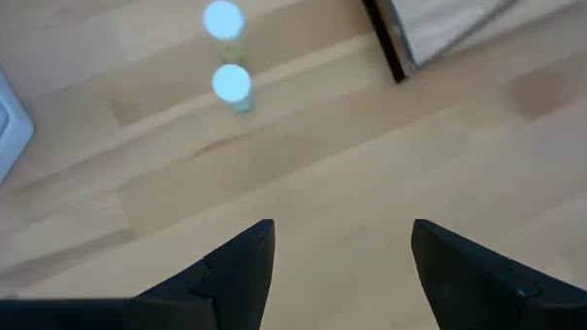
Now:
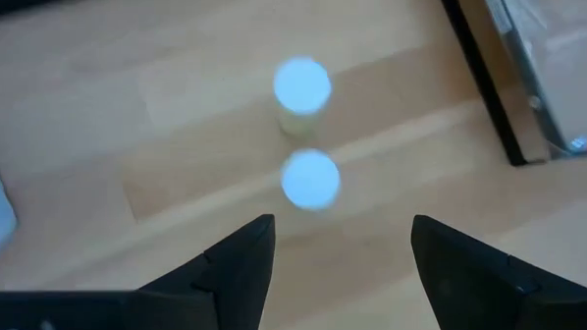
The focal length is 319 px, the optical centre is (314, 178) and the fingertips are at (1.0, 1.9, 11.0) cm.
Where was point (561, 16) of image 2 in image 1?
out of view
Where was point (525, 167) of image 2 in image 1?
[403, 83]
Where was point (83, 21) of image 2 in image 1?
out of view
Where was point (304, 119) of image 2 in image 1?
[233, 47]
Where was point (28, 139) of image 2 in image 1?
[32, 67]
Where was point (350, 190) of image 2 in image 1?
[278, 101]
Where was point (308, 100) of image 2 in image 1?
[229, 30]
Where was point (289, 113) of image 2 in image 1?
[218, 41]
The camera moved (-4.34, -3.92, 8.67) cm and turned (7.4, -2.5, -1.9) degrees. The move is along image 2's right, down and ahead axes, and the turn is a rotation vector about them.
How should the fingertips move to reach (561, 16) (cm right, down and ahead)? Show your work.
In image 1: out of view, so can't triangulate
Estimated depth: about 18.1 cm
Right of the camera: about 14.3 cm
Down from the camera: about -9.3 cm
Offset = (right, down, depth) - fingertips = (14.3, -9.3, 18.1) - (1.0, 1.9, 11.0) = (13.3, -11.2, 7.1) cm
Between the fingers? no
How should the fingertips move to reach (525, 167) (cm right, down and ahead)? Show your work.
In image 1: (403, 83)
Lens distortion: small
Without the rotation = (403, 83) rotated by (-7.4, 2.5, 1.9) degrees = (418, 129)
Shift in x = 418 - 525 = -107 px
Pixels from centre = 418 - 314 = 104 px
Depth = (focal length * move right - pixels from centre * move ahead) / shift = (319 * (-4.34) - 104 * 8.67) / (-107) = (-1384.46 - 901.68) / (-107) = -2286.14 / (-107) = 21.4 cm
Right of the camera: about 14.4 cm
Down from the camera: about -0.7 cm
Offset = (right, down, depth) - fingertips = (14.4, -0.7, 21.4) - (1.0, 1.9, 11.0) = (13.4, -2.6, 10.4) cm
Between the fingers? no
